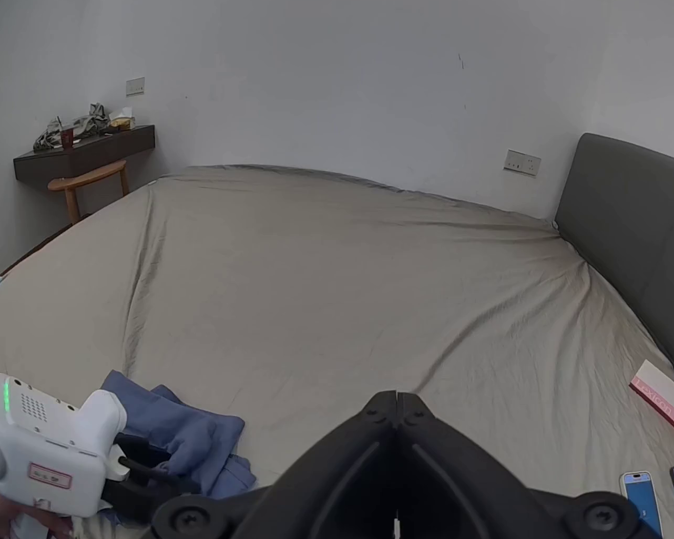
The distance between the lens and pixel <147, 164> is 160 centimetres.
The 3D distance between pixel <147, 164> and pixel <590, 485> comes to 228 centimetres.
The depth at pixel <248, 123> is 137 centimetres.
The additional distance from the camera to pixel <391, 106>, beyond pixel <590, 485>, is 94 centimetres.
Depth comparison of pixel <425, 106> and pixel <550, 258>: the farther is pixel <425, 106>.
From the viewpoint of this photo, pixel <546, 94> is 97 centimetres away.
The distance of pixel <391, 106> from pixel <425, 106> is about 15 centimetres.
